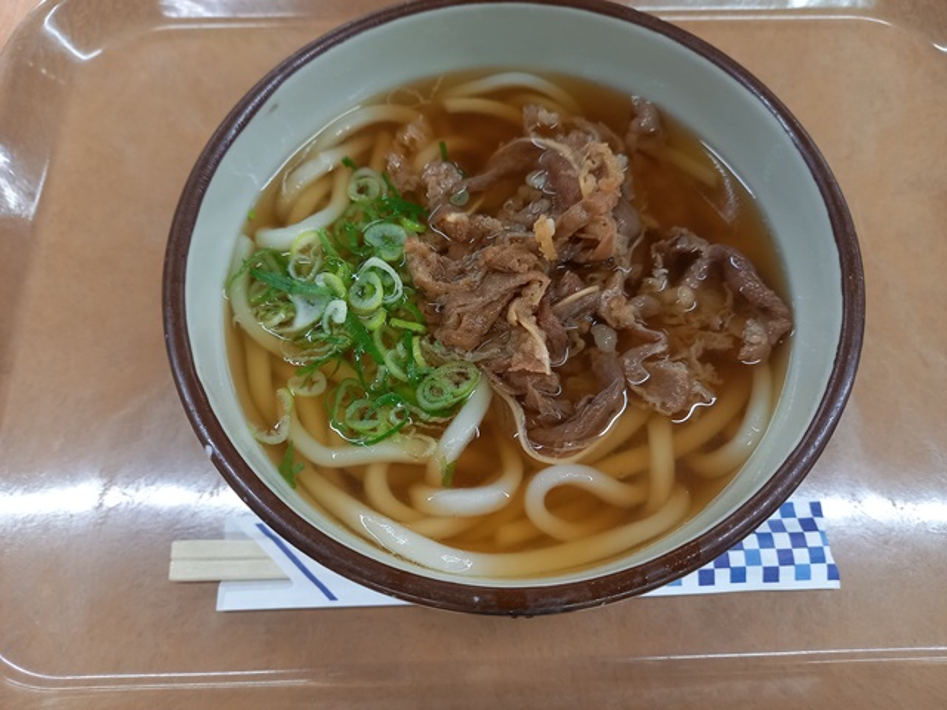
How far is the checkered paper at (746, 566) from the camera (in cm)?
20.9
